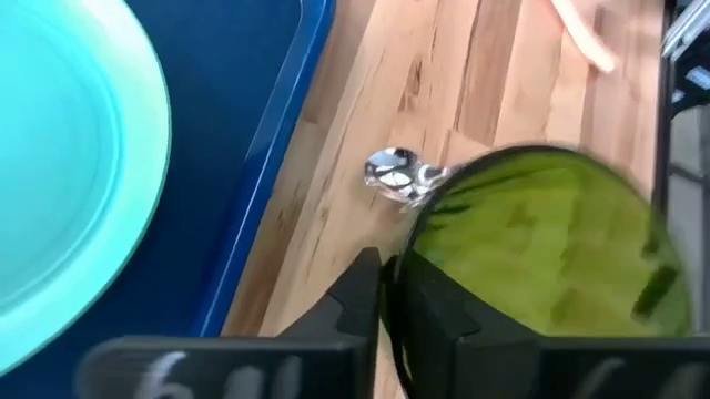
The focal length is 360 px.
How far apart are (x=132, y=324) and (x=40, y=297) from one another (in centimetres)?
4.5

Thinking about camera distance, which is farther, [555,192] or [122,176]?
[122,176]

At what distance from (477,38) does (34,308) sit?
1.182 feet

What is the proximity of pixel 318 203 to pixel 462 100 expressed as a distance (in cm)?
15.4

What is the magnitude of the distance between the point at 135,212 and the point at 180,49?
12.2 cm

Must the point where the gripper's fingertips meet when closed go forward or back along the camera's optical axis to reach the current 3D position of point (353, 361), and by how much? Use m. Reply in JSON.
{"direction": "back", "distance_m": 0.074}

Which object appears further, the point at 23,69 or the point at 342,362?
the point at 23,69

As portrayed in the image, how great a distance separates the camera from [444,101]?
296 millimetres

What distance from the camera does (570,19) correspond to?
0.364 m

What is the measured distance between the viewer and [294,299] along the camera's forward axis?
0.752ft

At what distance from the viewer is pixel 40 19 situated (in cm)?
20.4

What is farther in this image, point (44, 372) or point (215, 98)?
point (215, 98)

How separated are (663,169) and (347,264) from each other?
1.157ft

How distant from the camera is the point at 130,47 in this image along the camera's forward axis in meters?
0.194

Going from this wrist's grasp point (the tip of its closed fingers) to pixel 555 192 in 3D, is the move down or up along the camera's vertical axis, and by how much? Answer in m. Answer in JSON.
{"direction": "up", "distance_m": 0.023}

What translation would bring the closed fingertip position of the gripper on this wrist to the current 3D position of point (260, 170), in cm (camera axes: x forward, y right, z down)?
(10.9, -6.9, -3.9)

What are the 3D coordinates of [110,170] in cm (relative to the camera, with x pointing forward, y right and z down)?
(19.8, -13.8, -1.8)

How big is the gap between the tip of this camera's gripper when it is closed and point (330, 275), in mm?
136

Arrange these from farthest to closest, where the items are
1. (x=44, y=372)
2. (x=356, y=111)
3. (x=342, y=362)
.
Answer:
(x=356, y=111), (x=44, y=372), (x=342, y=362)

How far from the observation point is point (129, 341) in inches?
1.38

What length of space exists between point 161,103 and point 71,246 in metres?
0.087

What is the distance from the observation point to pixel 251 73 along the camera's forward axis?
0.816 ft

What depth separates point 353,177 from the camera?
258mm

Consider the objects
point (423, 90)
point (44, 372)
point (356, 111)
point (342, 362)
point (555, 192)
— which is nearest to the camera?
point (342, 362)

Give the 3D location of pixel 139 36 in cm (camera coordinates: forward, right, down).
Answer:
(19.1, -11.7, -9.0)

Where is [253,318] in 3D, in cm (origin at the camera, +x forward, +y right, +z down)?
(21.9, -6.4, 7.1)

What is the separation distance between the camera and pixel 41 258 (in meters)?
0.180
